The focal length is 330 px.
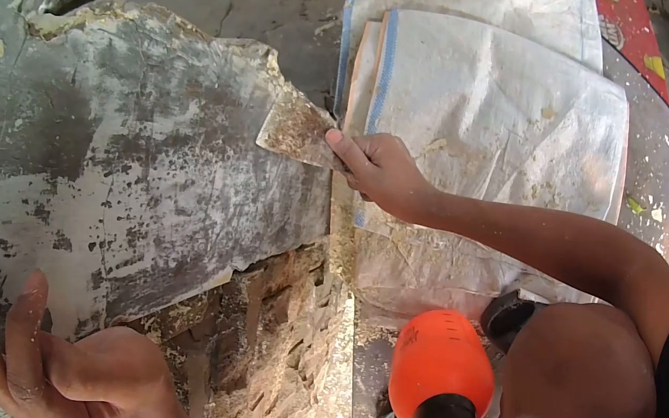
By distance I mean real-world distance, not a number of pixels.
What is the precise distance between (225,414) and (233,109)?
0.387 meters

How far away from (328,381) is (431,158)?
3.603ft

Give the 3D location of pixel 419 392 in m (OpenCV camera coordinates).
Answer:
(0.092, 0.205, 0.314)

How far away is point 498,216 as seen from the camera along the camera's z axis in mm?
278

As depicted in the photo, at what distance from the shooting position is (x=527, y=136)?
0.419 m

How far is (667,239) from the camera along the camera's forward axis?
1.217ft

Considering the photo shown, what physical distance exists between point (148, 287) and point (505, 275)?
498 millimetres

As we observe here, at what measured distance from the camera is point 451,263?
51.1 cm

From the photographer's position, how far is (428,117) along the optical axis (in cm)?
45.6

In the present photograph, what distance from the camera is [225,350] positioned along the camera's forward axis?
1.172 feet

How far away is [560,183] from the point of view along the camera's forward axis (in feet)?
1.397

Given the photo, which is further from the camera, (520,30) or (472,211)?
(520,30)

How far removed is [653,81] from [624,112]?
162 mm

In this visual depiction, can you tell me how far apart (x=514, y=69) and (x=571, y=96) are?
10.3cm

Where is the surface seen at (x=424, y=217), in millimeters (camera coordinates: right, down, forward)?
(92, 8, 326)

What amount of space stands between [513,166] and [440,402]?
0.348m

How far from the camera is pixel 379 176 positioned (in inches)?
13.06

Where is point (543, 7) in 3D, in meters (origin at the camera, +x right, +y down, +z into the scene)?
(0.368, -0.387, 0.422)

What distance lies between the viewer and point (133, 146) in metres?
0.159
